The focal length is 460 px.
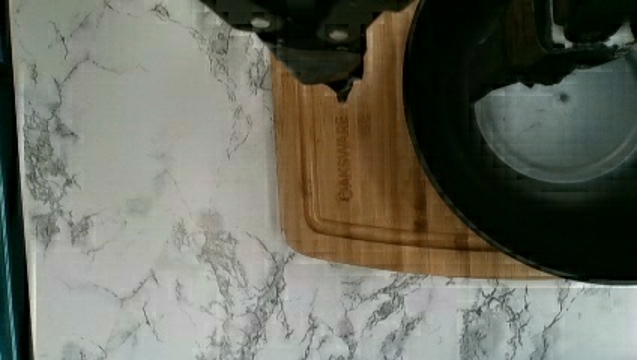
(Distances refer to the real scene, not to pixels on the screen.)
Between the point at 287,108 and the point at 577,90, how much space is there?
0.159m

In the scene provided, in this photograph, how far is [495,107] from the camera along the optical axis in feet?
0.835

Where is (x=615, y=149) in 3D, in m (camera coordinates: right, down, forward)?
(0.154, -0.014, 0.247)

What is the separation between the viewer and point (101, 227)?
0.317m

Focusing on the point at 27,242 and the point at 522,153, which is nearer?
the point at 522,153

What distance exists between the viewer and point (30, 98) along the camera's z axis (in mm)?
324

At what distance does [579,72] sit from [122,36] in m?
0.281

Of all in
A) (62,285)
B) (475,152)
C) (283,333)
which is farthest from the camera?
(62,285)

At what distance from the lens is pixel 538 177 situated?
0.827 ft

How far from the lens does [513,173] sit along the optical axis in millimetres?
253

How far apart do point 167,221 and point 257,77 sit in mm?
113

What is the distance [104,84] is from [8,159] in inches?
3.62

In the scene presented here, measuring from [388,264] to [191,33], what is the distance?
0.192m

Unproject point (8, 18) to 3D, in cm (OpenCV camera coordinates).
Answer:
(-22.4, -11.1, 32.6)

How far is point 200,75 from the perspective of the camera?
0.301 m

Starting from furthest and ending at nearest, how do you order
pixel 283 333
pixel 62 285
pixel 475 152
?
pixel 62 285, pixel 283 333, pixel 475 152

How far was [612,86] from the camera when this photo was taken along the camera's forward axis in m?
0.247

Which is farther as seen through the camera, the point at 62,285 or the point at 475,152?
the point at 62,285

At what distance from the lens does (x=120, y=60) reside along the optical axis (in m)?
0.311

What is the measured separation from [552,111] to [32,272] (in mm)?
354

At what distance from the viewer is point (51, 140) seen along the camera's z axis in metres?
0.322

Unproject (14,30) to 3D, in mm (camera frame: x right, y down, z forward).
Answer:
(-219, -102, 326)

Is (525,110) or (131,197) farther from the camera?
(131,197)
